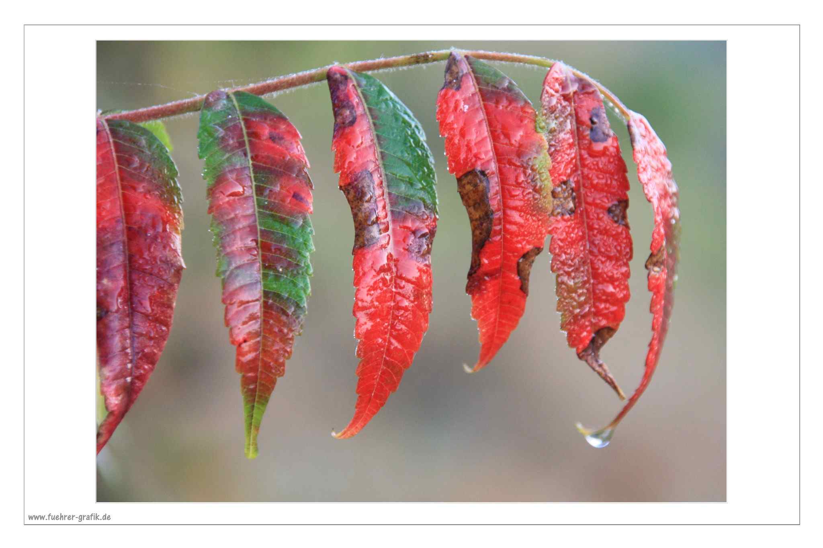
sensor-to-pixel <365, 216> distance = 6.7 inches.
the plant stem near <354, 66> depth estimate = 7.3 inches.
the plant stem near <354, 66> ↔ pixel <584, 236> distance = 2.8 inches.
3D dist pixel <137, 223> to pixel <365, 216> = 2.2 inches.
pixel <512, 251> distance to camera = 6.8 inches.
